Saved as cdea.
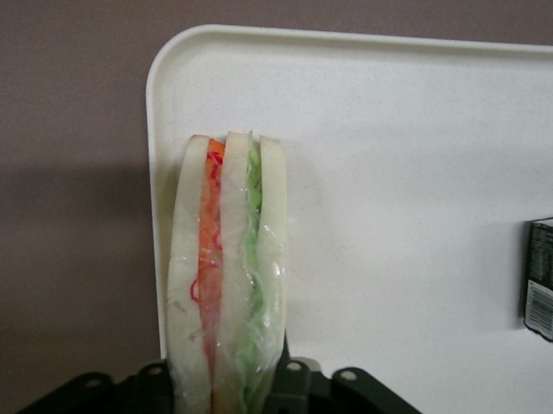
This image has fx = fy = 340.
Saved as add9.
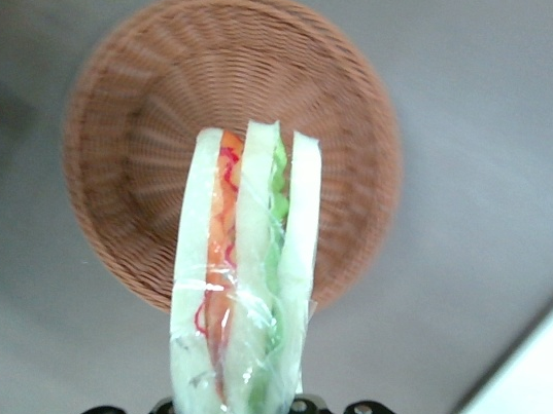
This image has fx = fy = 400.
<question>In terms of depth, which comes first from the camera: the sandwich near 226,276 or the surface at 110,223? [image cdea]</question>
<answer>the sandwich near 226,276</answer>
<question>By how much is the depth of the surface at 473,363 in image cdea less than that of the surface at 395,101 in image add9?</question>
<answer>5 inches</answer>
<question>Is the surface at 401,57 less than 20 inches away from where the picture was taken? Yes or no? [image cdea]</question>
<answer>yes</answer>
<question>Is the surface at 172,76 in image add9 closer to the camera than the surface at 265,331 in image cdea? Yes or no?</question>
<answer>no</answer>
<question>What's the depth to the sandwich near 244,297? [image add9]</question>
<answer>4 inches</answer>
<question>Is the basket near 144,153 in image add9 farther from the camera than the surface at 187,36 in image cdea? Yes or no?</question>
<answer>yes</answer>
